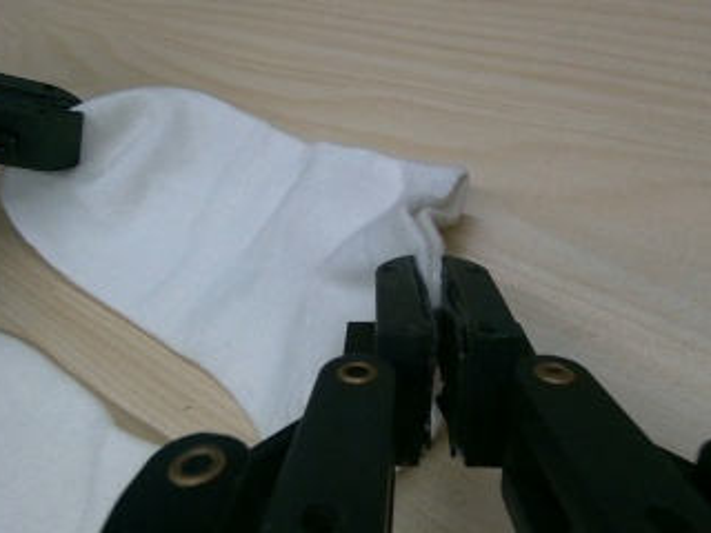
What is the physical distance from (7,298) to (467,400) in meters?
0.178

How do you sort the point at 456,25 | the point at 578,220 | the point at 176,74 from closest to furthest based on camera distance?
1. the point at 578,220
2. the point at 456,25
3. the point at 176,74

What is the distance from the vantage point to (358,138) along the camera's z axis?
0.556 feet

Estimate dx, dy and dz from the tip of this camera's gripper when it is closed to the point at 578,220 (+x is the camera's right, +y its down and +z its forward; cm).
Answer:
(4.7, -1.9, 2.0)

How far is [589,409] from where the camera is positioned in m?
0.060

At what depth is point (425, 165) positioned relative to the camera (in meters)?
0.127

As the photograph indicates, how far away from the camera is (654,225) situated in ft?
0.411

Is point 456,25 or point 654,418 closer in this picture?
point 654,418

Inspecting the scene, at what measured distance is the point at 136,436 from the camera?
5.46 inches

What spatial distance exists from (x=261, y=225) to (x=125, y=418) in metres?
0.068

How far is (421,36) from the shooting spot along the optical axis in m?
0.186

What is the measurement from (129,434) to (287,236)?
0.070 metres

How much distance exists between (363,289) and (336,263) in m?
0.010

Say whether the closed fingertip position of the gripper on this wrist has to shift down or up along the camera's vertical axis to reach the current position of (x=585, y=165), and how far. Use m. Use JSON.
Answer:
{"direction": "up", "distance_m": 0.037}

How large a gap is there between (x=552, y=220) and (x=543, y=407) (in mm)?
85

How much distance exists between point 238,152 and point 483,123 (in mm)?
84

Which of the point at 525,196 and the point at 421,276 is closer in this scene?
the point at 421,276

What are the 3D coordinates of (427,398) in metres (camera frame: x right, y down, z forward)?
(0.012, 0.021, 0.077)

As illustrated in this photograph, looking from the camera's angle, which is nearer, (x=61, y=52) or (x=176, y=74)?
(x=176, y=74)

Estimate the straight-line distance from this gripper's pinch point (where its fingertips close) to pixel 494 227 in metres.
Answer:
0.040

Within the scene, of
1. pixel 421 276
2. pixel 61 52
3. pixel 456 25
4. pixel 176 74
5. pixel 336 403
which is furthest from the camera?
pixel 61 52

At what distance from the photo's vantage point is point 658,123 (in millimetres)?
139

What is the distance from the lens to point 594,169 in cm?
13.8

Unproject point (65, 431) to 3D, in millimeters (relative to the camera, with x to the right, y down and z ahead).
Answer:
(-83, 47, 143)

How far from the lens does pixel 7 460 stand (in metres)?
0.144

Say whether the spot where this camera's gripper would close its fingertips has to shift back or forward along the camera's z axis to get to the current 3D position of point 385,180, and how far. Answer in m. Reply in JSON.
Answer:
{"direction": "forward", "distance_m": 0.021}

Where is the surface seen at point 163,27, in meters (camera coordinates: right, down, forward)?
(-0.093, -0.116, 0.240)
